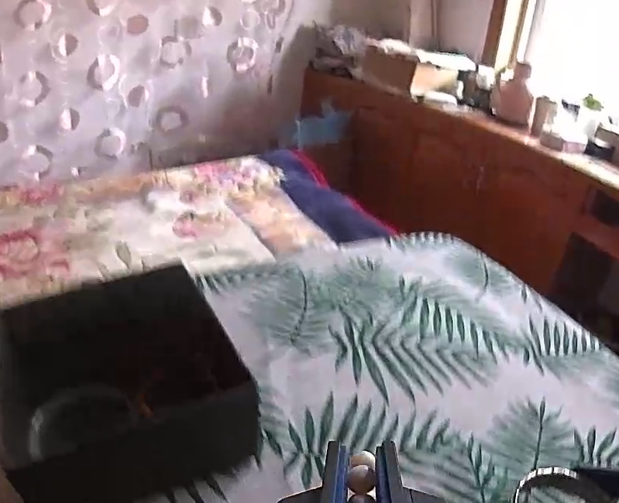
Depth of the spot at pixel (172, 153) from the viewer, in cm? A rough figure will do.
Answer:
211cm
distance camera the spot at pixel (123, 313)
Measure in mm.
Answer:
289mm
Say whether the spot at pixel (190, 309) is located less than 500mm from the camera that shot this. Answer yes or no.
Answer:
yes
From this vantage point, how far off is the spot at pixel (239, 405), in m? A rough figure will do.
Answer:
0.21m
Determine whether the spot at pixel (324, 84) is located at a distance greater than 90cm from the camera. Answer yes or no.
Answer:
yes
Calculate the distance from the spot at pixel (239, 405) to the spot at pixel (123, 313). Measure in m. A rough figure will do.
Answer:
0.12m
